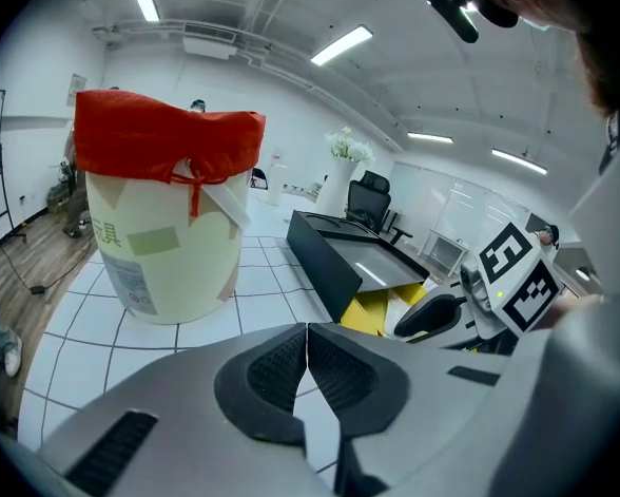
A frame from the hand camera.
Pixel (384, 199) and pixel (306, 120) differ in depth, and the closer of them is pixel (384, 199).
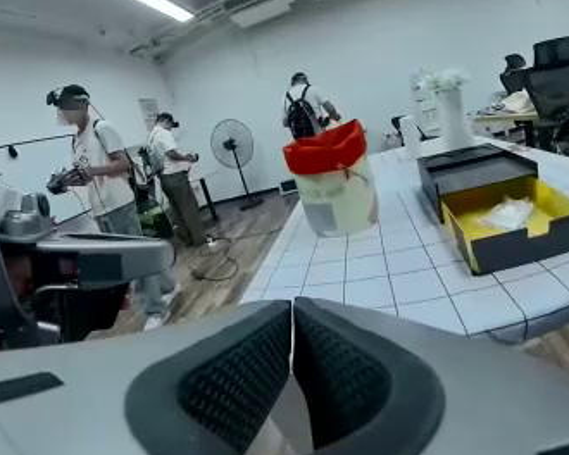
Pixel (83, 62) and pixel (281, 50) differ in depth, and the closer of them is pixel (83, 62).
